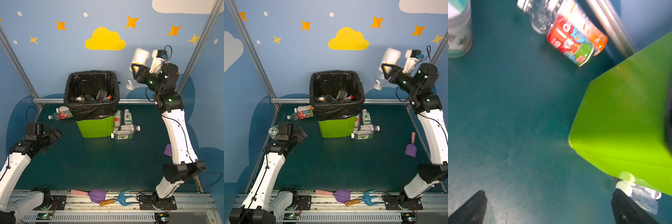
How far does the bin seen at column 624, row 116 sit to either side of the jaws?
13.4 cm to the right

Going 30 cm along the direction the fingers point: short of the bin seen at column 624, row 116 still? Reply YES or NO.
NO

